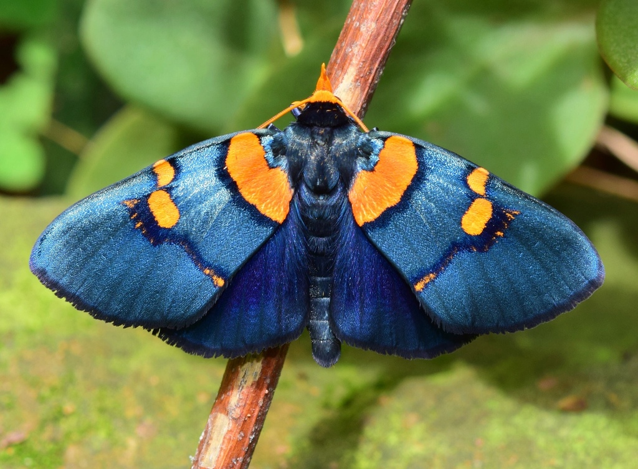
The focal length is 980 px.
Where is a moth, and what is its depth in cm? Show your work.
Pixel: (316, 245)
Endpoints: (38, 240), (597, 254)
Apparent span = sqrt((597 - 38)**2 + (254 - 240)**2) = 559 px
Actual span ~ 5.3 cm
Depth = focal length * actual span / apparent span = 980 * 5.3 / 559 = 9.3 cm
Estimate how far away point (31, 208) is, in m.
0.143
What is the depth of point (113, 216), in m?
0.092
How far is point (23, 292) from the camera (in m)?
0.129
